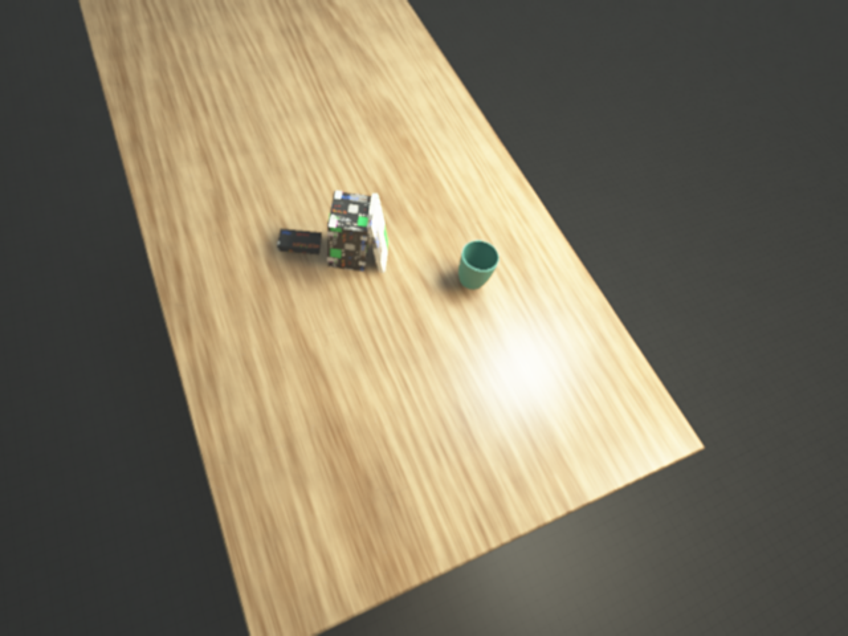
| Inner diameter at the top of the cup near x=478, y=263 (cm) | 4.5 |
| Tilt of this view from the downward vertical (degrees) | 31 |
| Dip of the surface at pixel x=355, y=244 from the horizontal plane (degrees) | 90 |
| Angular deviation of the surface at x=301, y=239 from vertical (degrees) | 90 |
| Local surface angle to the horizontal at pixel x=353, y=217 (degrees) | 0 |
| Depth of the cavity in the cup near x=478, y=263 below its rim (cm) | 4.7 |
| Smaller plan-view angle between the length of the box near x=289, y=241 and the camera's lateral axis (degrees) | 1 |
